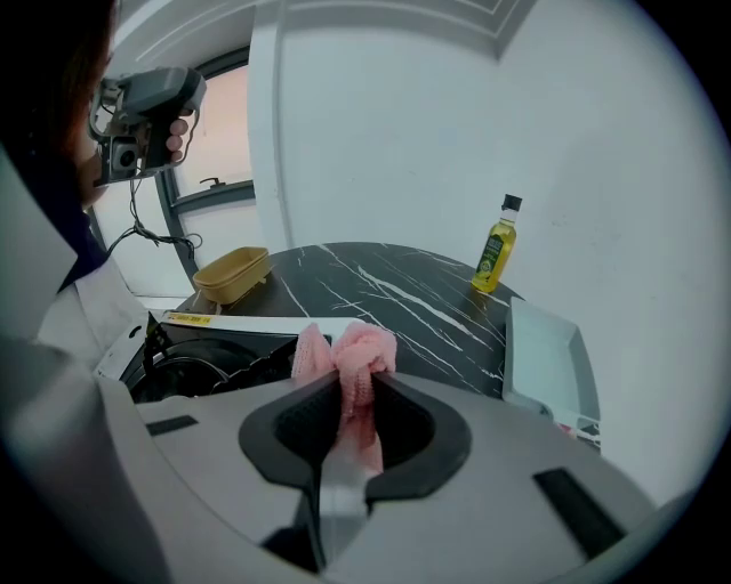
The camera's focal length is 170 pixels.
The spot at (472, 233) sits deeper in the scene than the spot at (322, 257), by 27.7cm.
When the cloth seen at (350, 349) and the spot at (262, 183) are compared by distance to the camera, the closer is the cloth seen at (350, 349).
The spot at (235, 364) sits 10.9cm from the camera.
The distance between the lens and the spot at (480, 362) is 20.5cm.
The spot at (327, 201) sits 70.2cm from the camera.
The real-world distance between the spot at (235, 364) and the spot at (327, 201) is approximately 74.4cm.
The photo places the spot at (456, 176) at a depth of 61.5cm.
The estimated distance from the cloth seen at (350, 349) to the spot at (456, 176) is 84.3cm.
